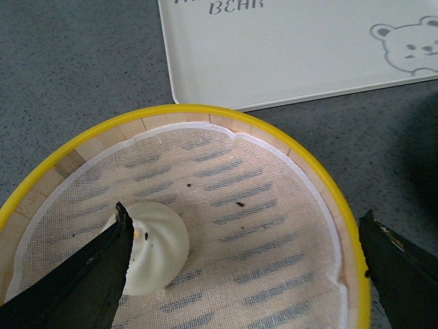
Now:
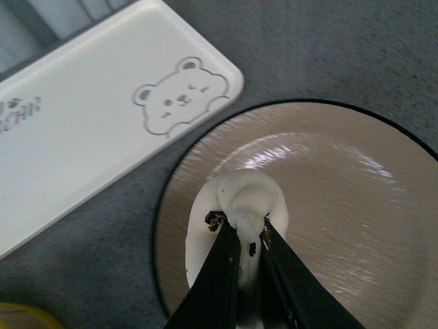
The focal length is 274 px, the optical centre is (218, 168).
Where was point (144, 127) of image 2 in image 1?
[384, 58]
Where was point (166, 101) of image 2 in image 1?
[409, 45]
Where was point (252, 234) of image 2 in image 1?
moved
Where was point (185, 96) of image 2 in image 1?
[430, 48]
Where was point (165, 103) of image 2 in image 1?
[408, 46]
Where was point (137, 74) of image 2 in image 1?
[373, 12]
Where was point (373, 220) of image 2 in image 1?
out of view
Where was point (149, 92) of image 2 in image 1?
[388, 31]
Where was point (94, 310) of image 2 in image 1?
hidden
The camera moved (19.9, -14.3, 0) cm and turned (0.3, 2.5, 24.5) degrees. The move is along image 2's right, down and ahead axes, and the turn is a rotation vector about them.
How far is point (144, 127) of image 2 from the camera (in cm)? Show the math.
Match in image 1: (384, 58)
Lens distortion: small
Without the rotation = (384, 58) rotated by (-0.3, -2.5, -24.5) degrees = (310, 7)
Parallax in x = 310 - 144 = 166 px
Pixels from centre = 310 - 218 = 92 px
Depth = (focal length * move right - pixels from centre * move ahead) / parallax = (274 * 19.9 - 92 * 0) / 166 = (5452.6 - 0) / 166 = 5452.6 / 166 = 32.8 cm
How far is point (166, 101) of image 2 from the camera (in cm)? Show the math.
Match in image 1: (409, 45)
Lens distortion: small
Without the rotation = (409, 45) rotated by (-0.3, -2.5, -24.5) degrees = (326, -14)
Parallax in x = 326 - 166 = 160 px
Pixels from centre = 326 - 218 = 108 px
Depth = (focal length * move right - pixels from centre * move ahead) / parallax = (274 * 19.9 - 108 * 0) / 160 = (5452.6 - 0) / 160 = 5452.6 / 160 = 34.1 cm
